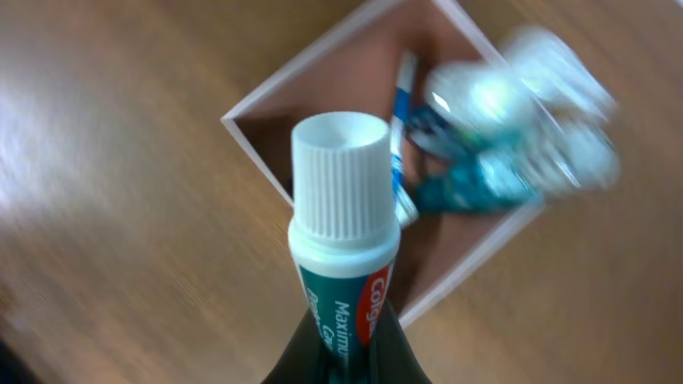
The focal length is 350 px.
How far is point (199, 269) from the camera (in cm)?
32.2
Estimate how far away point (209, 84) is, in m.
0.34
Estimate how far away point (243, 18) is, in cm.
35.2
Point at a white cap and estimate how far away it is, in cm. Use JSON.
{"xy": [345, 218], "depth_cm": 5.8}
